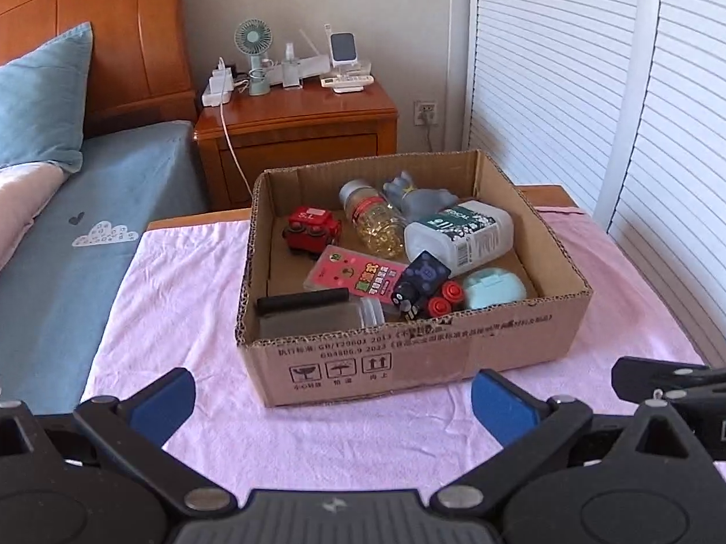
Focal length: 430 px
What's the actual width across the red toy train at 311,230 in metres?
Answer:
0.053 meters
What's the camera depth reading for the pink cloth at 173,314 in metres?
Answer:
0.398 meters
Depth reading at the wooden nightstand at 311,124 in metres?
Answer:
0.942 meters
